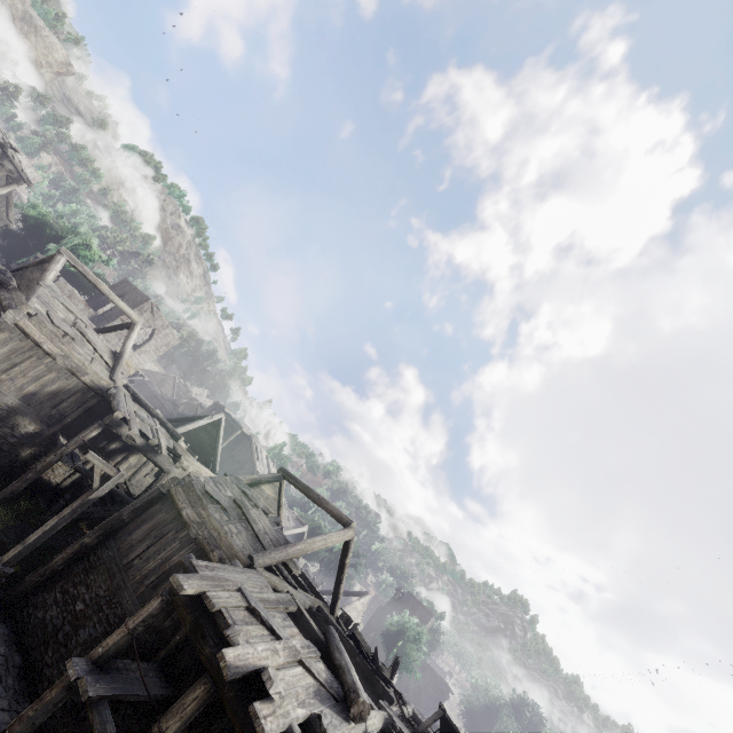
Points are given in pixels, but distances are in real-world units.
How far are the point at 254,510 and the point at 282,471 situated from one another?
14.7ft

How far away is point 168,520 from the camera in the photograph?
1245 centimetres

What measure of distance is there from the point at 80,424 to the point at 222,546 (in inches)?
456

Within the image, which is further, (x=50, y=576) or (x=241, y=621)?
(x=50, y=576)

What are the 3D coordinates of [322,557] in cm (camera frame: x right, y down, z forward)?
(-530, 2291, 4403)

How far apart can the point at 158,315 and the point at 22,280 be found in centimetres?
1901

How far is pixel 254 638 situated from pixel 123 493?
14.1 meters

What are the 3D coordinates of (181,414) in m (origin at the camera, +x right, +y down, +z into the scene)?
(-24.32, 6.25, 48.19)

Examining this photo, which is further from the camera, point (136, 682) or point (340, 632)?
point (340, 632)

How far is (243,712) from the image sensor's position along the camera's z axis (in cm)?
677

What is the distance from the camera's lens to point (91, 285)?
37.1 m

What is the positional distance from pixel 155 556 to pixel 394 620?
36.5 meters

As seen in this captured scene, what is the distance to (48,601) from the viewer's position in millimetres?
11305

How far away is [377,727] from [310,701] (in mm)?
3086

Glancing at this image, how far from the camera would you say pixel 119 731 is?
8750 mm

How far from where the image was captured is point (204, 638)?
7.74 metres

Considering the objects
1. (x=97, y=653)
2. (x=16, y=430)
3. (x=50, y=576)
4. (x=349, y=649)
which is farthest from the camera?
(x=16, y=430)

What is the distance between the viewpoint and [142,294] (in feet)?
119

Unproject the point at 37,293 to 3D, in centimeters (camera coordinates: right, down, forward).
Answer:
(-1446, -319, 1609)

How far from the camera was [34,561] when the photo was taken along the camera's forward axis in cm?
1439

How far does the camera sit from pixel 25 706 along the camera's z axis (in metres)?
9.41

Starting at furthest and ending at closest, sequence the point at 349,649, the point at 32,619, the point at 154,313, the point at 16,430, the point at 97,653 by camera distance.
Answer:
the point at 154,313, the point at 16,430, the point at 349,649, the point at 32,619, the point at 97,653

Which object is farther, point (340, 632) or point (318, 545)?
point (340, 632)
